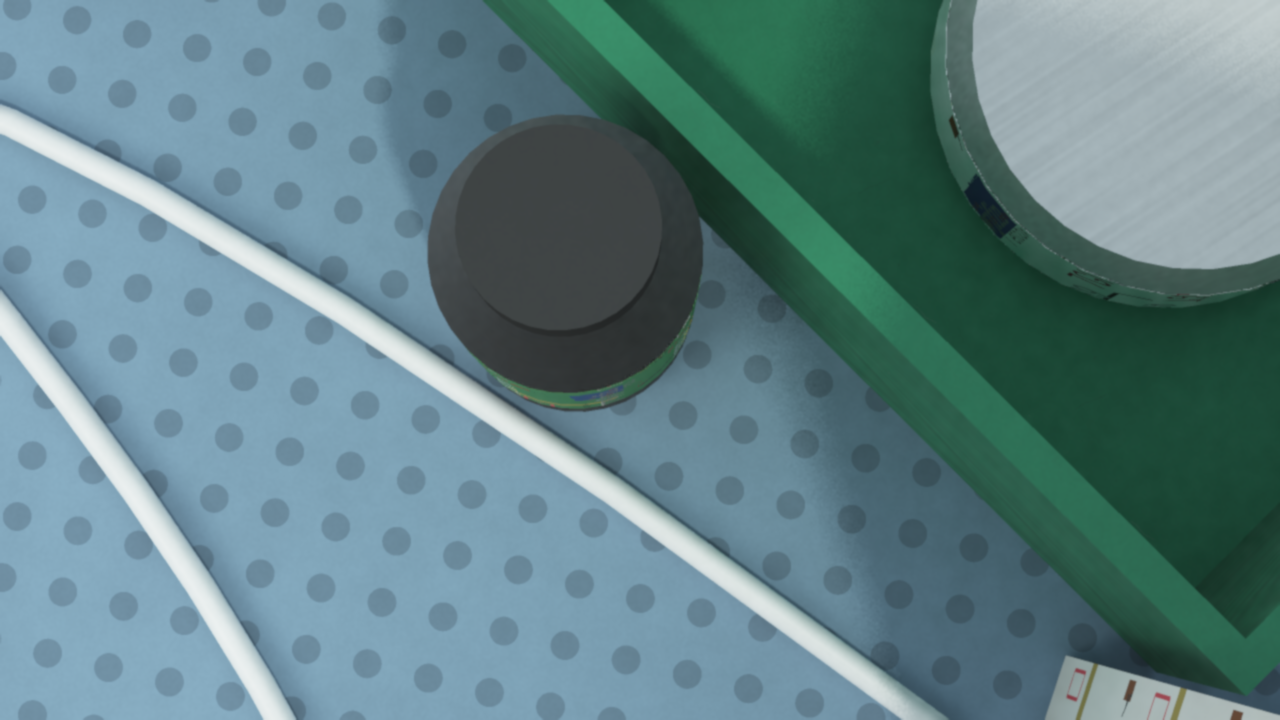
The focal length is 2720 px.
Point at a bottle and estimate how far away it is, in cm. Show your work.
Position in the image: (567, 260)
Edges: (428, 234), (698, 288)
Size in pixels = √((698 − 428)² + (288 − 234)²) = 275 px
Actual size ≈ 4.3 cm
Distance = focal length × actual size ÷ size in pixels = 2720 × 4.3 ÷ 275 = 42.5 cm
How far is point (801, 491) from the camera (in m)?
0.501
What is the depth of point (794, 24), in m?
0.503
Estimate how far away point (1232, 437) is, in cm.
49.8
